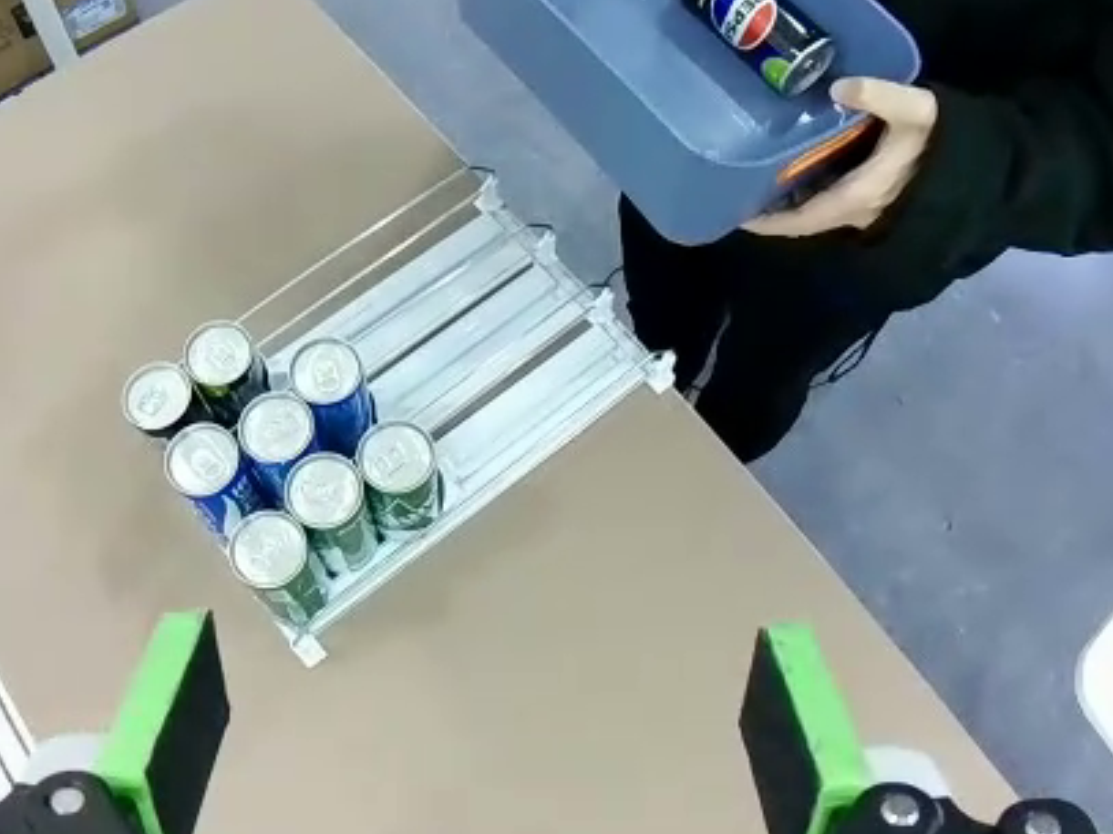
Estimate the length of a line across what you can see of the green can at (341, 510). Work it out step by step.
Physical span ~ 4.3 cm
Edges: (302, 524), (364, 503)
Span in pixels = sqrt((364 - 302)**2 + (524 - 503)**2) = 65 px
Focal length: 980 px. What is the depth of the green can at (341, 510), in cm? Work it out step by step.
Depth = focal length * physical span / span in pixels = 980 * 4.3 / 65 = 64.8 cm
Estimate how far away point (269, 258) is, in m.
0.869
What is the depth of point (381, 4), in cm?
217.5
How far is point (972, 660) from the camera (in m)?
1.582
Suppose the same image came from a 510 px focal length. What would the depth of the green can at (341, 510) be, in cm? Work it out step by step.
Depth = focal length * physical span / span in pixels = 510 * 4.3 / 65 = 33.7 cm
